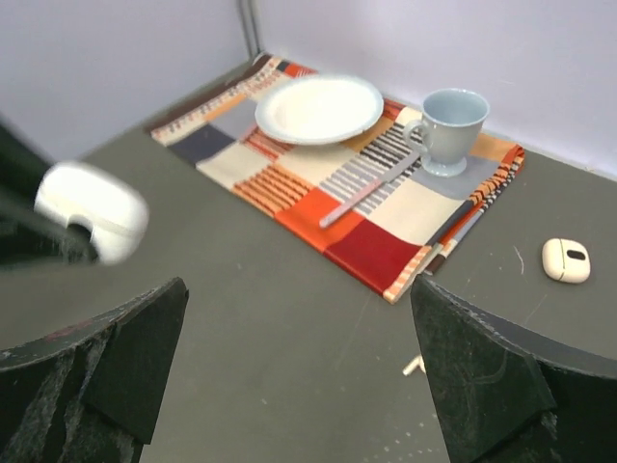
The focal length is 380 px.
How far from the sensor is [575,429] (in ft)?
0.201

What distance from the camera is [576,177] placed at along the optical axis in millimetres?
519

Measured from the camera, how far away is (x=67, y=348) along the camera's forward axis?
0.079 metres

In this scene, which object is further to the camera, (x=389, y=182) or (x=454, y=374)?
(x=389, y=182)

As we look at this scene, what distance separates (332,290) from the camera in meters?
0.442

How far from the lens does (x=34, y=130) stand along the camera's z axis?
0.619m

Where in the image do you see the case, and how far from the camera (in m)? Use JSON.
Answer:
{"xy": [92, 210], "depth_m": 0.185}

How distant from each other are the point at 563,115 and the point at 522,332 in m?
0.568

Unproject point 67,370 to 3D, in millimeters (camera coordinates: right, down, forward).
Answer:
(-47, 27, 73)

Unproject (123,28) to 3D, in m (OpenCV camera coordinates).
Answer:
(-0.323, -0.361, 0.653)

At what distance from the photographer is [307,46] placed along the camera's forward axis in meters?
0.780

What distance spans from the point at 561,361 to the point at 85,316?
501mm

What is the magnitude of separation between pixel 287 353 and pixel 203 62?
0.665m

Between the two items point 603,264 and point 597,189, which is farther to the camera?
point 597,189

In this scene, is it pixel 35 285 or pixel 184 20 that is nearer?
pixel 35 285

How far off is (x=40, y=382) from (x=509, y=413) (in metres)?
0.092

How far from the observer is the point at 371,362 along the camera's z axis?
38.5 cm

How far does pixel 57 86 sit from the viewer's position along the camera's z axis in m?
0.618
